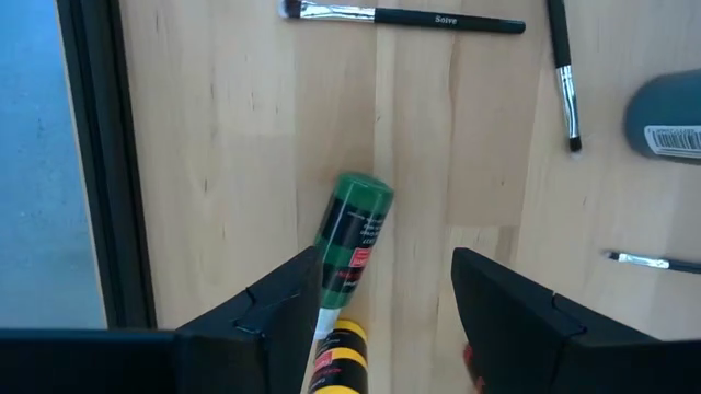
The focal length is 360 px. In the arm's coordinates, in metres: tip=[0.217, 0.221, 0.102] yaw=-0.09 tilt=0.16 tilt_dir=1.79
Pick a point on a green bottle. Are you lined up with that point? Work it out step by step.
Green bottle: at (353, 238)
Spot straight below the gripper: (380, 204)
Gap right in the picture ≈ -0.014 m
Gap up in the picture ≈ -0.017 m
Picture right, in the arm's axes = (cos(yaw), sin(yaw)) = (cos(-0.09), sin(-0.09)) = (0.996, -0.090)
Picture up, in the arm's axes = (-sin(yaw), cos(yaw)) = (0.090, 0.996)
Move = gap right * picture right + gap up * picture up = -0.014 * (0.996, -0.090) + (-0.017) * (0.090, 0.996) = (-0.015, -0.016) m
New position = tip + move = (0.217, 0.221) + (-0.015, -0.016) = (0.202, 0.205) m
Distance to move = sqrt((-0.015)^2 + (-0.016)^2) = 0.022 m
Lined up (within 0.02 m)? 0.022 >= 0.02, so no
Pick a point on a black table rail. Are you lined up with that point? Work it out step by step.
Black table rail: at (104, 164)
Spot straight below the gripper: (380, 204)
Gap right in the picture ≈ -0.161 m
Gap up in the picture ≈ 0.021 m
Picture right, in the arm's axes = (cos(yaw), sin(yaw)) = (cos(-0.09), sin(-0.09)) = (0.996, -0.090)
Picture up, in the arm's axes = (-sin(yaw), cos(yaw)) = (0.090, 0.996)
Move = gap right * picture right + gap up * picture up = -0.161 * (0.996, -0.090) + 0.021 * (0.090, 0.996) = (-0.158, 0.035) m
New position = tip + move = (0.217, 0.221) + (-0.158, 0.035) = (0.059, 0.256) m
Distance to move = sqrt((-0.158)^2 + 0.035^2) = 0.162 m
Lined up (within 0.02 m)? 0.162 >= 0.02, so no
